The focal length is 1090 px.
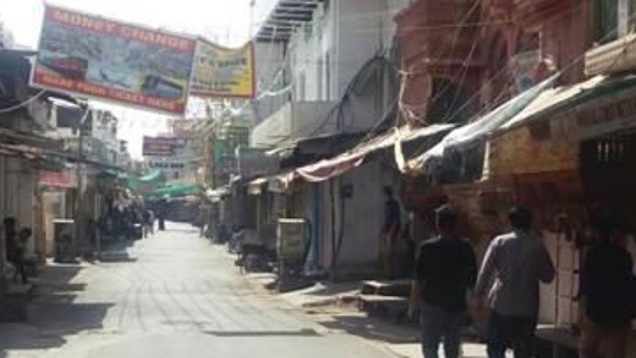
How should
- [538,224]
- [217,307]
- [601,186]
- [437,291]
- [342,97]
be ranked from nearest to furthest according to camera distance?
[437,291] → [601,186] → [538,224] → [217,307] → [342,97]

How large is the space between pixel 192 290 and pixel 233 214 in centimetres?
3066

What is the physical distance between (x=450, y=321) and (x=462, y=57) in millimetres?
11304

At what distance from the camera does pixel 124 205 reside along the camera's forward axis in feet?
233

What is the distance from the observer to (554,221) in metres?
13.8

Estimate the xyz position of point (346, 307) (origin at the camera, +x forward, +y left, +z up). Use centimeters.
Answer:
(2232, -58, -265)

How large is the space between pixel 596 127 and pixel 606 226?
102cm

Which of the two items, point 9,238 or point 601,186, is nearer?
point 601,186

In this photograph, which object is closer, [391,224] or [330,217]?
[391,224]

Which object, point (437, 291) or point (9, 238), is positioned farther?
point (9, 238)

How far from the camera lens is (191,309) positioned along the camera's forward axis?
2152cm

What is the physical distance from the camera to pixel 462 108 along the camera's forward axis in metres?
20.4

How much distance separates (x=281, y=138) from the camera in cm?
3103

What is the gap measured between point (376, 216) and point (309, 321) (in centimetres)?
841

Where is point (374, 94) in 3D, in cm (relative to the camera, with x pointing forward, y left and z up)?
(2776, -144, 215)

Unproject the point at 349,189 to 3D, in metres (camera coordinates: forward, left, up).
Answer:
(27.43, -0.80, -0.27)

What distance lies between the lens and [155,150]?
7224 cm

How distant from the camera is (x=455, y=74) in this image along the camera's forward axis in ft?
67.7

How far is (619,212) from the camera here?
40.1 ft

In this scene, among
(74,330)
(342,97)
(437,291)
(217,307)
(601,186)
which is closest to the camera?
(437,291)

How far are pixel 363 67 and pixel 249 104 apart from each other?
71.5 ft

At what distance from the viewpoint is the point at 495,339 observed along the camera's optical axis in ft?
31.7

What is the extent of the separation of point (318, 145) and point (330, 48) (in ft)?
14.6
